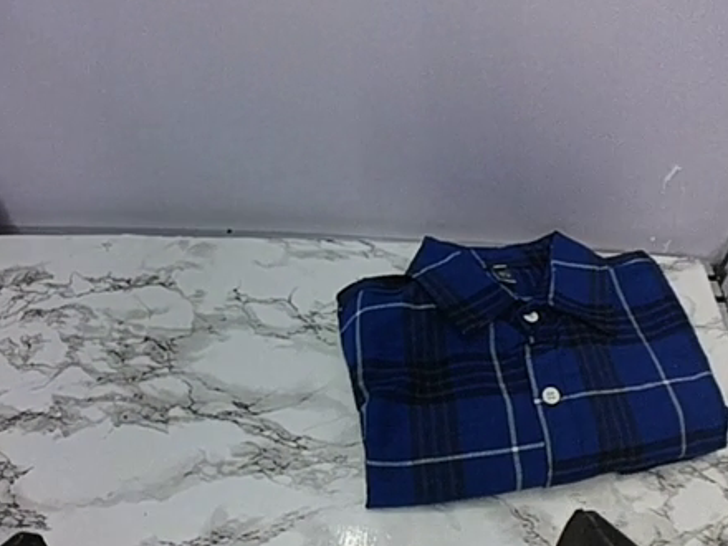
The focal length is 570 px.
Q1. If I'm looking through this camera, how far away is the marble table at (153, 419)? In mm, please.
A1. Looks like 415 mm.

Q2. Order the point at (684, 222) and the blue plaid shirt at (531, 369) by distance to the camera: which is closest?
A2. The blue plaid shirt at (531, 369).

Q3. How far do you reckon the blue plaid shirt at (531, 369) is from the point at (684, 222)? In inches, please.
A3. roughly 10.4 in

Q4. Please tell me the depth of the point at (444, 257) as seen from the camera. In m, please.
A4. It's 0.472 m away.

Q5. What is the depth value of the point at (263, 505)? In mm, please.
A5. Close to 367 mm.

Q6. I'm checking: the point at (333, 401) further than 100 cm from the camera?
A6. no

